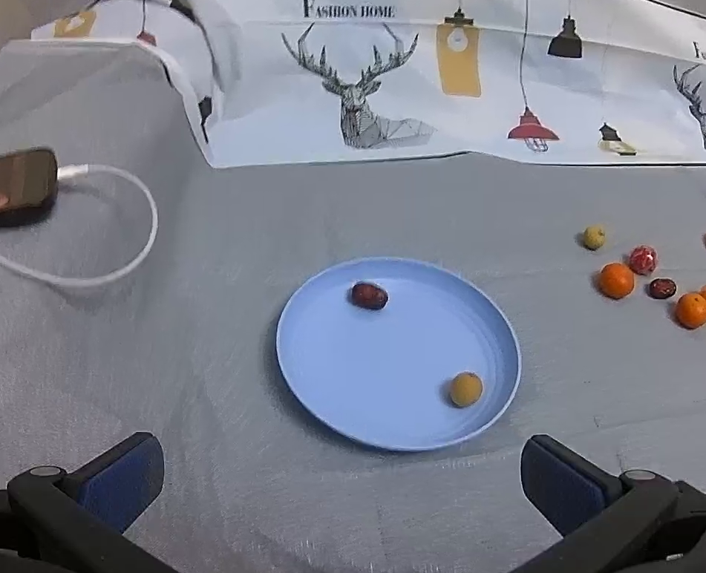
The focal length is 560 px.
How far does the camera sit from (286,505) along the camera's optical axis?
14.12 inches

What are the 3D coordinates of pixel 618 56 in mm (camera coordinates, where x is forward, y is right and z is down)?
(734, 410, -359)

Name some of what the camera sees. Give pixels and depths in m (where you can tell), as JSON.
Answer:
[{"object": "white cable", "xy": [119, 275]}, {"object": "dark red fruit", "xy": [368, 295], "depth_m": 0.489}, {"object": "blue plate", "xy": [363, 404], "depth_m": 0.422}, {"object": "yellow-brown fruit", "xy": [465, 387], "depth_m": 0.423}, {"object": "printed cloth", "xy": [474, 93], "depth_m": 0.748}]

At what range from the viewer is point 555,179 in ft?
2.239

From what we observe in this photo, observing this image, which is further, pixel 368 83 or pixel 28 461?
pixel 368 83

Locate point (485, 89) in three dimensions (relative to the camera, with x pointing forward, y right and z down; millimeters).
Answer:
(750, 191, -286)

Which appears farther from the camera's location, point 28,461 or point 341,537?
point 341,537

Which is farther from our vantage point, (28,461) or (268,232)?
(268,232)

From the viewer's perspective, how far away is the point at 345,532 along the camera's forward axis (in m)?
0.350

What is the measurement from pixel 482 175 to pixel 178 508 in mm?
524

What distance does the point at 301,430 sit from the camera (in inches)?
15.80

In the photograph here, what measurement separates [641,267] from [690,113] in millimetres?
442

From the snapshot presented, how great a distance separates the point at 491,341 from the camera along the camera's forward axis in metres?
0.470

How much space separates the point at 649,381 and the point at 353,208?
35.9cm

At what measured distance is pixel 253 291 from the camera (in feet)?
1.646

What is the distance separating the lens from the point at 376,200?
24.45 inches

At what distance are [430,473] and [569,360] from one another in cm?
17.8

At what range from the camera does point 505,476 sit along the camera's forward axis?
38.7cm
